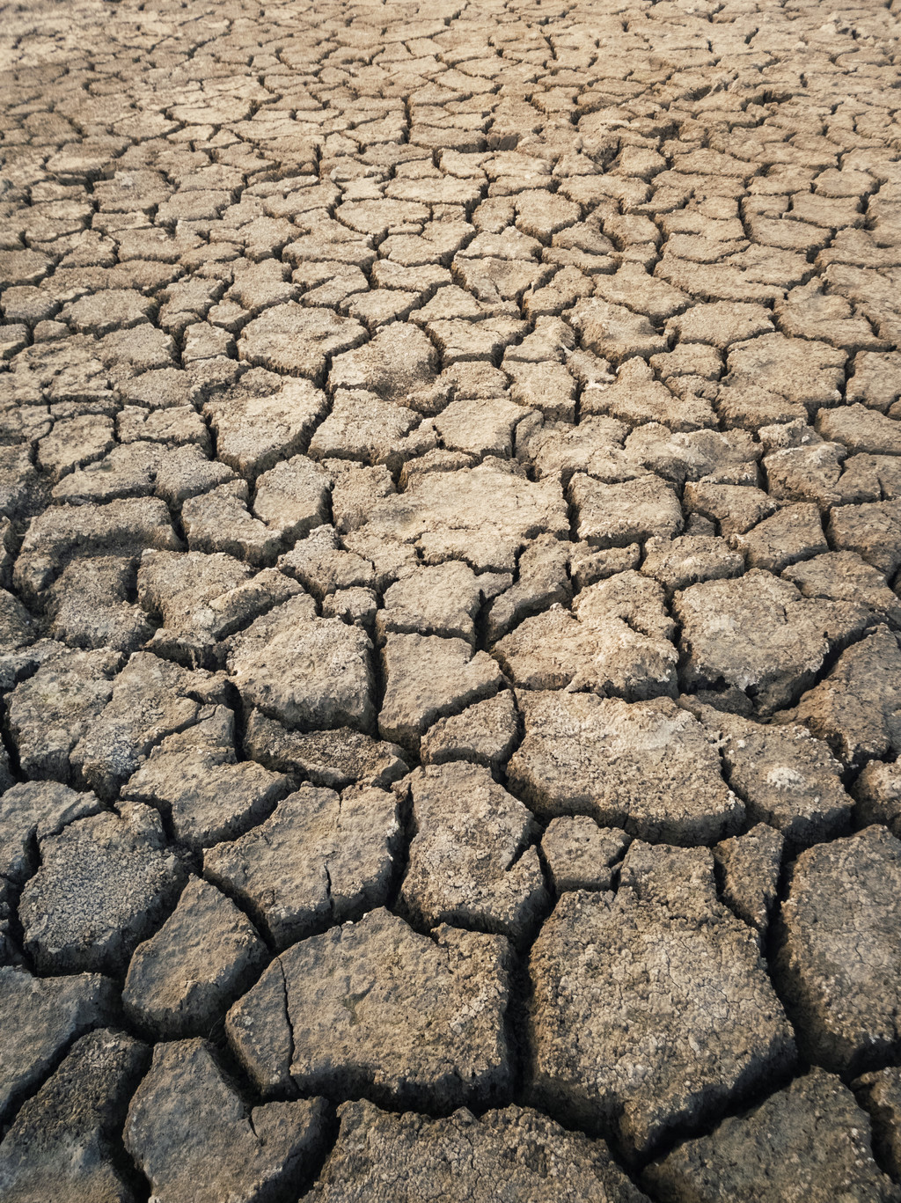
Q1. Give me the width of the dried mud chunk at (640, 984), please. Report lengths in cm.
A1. The dried mud chunk at (640, 984) has a width of 23.0 cm.

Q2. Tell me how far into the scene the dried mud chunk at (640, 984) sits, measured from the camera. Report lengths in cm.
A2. The z-distance from the camera to the dried mud chunk at (640, 984) is 78.6 cm.

